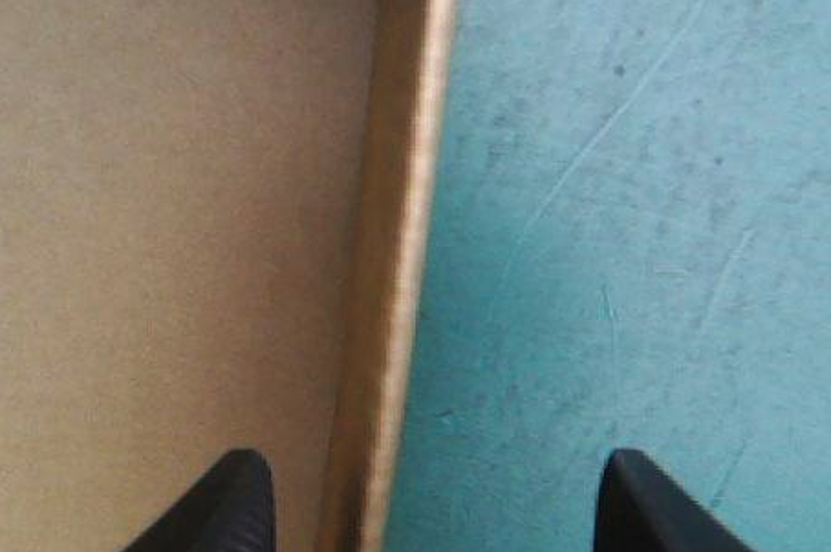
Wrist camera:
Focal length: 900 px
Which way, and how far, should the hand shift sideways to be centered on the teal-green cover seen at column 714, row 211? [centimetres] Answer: About 6.7 centimetres to the right, I think.
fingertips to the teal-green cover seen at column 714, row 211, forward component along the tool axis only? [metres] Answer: The teal-green cover seen at column 714, row 211 is 0.100 metres ahead.
